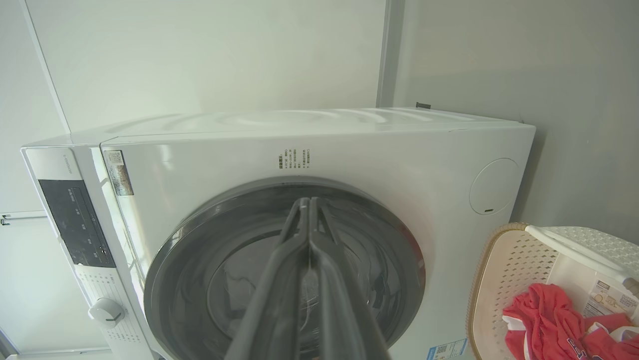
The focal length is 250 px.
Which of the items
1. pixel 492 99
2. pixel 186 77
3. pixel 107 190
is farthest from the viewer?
pixel 186 77

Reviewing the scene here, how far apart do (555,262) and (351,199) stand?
14.67 inches

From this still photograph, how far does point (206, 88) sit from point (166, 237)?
2.010 feet

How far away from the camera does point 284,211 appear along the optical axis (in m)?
0.387

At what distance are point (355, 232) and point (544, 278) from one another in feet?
1.163

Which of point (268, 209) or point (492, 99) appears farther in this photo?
point (492, 99)

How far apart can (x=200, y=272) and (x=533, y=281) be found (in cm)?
59.4

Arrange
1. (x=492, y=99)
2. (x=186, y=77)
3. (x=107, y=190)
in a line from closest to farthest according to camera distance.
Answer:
(x=107, y=190), (x=492, y=99), (x=186, y=77)

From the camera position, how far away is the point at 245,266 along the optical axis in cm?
45.2

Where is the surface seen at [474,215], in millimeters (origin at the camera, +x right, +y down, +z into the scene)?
(302, 34, 484)

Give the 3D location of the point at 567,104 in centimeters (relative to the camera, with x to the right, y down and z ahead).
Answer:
(41.4, -15.7, 40.0)

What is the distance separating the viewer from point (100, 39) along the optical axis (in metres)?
0.712

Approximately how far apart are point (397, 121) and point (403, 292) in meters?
0.336

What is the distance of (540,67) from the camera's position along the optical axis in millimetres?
439

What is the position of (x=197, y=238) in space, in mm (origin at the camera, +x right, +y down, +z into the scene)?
(-197, 63, 393)

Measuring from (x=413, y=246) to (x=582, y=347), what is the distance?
0.853ft

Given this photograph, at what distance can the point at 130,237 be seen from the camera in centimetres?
40.0

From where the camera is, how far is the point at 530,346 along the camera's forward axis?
0.390 m

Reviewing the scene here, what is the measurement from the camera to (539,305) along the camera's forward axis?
0.391 meters

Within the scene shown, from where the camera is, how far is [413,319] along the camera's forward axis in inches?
21.05

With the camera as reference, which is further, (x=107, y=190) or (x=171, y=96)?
(x=171, y=96)

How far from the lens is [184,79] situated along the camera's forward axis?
800 millimetres

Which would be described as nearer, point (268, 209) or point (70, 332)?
point (268, 209)
